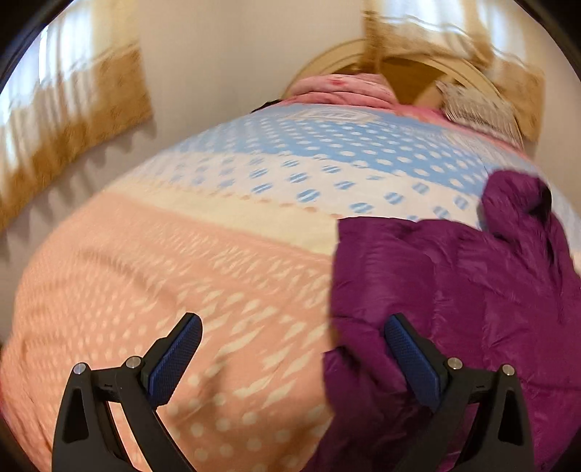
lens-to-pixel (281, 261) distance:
0.210 m
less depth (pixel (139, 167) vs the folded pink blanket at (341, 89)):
pixel (139, 167)
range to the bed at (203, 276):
0.200 m
